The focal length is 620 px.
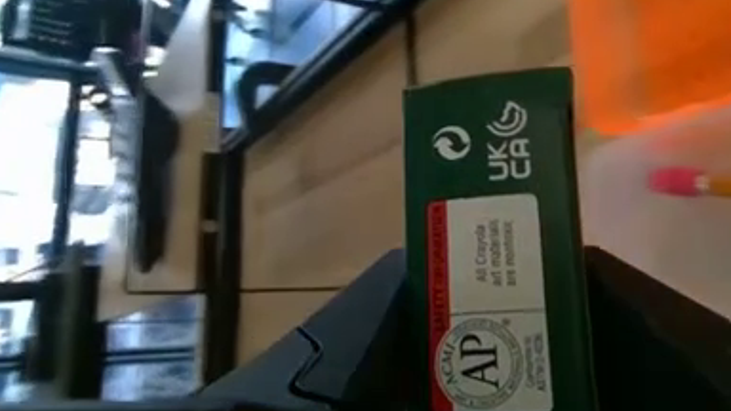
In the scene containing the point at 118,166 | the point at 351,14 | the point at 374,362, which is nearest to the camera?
the point at 374,362

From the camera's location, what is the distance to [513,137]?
0.273 ft

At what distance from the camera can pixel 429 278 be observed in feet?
0.28

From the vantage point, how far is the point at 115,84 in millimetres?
462

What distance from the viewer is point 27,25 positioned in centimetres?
227.3

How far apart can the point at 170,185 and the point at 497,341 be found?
36.8 centimetres

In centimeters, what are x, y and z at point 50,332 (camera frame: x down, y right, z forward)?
(21.8, -54.2, 116.2)

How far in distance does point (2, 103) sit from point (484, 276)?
3.68 meters

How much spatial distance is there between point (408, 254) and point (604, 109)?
209mm

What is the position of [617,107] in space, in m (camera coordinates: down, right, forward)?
(-0.044, 0.113, 0.264)

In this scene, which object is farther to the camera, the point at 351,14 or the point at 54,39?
the point at 54,39

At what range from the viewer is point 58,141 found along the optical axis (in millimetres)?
3322

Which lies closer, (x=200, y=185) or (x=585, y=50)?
(x=585, y=50)

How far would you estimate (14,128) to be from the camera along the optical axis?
3.26 meters

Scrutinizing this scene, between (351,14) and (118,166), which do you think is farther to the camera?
(351,14)

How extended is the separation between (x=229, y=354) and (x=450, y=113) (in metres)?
0.73

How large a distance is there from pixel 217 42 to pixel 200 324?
1.680 ft

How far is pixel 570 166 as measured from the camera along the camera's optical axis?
0.265 ft

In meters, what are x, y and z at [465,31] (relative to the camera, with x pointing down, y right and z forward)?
(-0.116, 0.067, 0.400)

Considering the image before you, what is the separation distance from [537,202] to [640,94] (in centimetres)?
21.6

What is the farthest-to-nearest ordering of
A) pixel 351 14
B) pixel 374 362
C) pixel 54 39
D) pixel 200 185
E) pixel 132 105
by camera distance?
pixel 54 39
pixel 351 14
pixel 132 105
pixel 200 185
pixel 374 362

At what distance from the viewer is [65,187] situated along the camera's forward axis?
3307 millimetres

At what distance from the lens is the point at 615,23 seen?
272 mm
